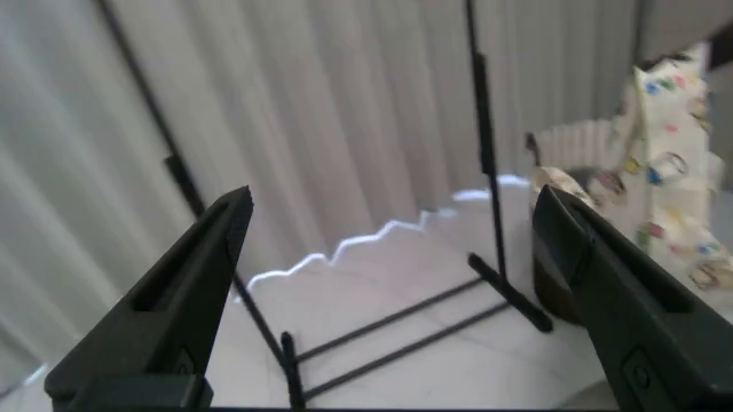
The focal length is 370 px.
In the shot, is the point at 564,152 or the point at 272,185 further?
the point at 272,185

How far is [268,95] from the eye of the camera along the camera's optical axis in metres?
1.336

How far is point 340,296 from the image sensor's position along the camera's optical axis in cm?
139.8

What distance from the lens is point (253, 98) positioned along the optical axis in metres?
1.324

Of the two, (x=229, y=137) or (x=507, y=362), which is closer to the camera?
(x=507, y=362)

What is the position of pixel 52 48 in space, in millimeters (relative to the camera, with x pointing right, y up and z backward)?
(-909, 469, -1074)

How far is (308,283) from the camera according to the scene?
1.512m

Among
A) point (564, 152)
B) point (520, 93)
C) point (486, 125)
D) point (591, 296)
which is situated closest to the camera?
point (591, 296)

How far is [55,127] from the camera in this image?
45.91 inches

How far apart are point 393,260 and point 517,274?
46.9 cm

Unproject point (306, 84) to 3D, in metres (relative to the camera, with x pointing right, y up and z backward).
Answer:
(-0.209, 0.456, -1.358)

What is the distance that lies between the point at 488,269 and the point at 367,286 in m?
0.446

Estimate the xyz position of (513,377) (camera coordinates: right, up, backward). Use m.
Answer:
(0.391, -0.439, -0.966)

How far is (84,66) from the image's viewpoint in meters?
1.124

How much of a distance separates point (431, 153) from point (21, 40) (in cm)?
139.3

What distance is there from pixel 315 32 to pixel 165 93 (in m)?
0.548

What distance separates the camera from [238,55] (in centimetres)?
125.8

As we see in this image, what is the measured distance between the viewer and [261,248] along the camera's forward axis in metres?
1.566

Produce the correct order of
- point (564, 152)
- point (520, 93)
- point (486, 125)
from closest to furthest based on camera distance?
point (486, 125) < point (564, 152) < point (520, 93)

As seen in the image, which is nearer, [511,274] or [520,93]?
[511,274]

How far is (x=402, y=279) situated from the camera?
139.5 cm

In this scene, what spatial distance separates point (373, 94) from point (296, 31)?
14.11 inches

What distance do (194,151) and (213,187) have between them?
0.485 ft
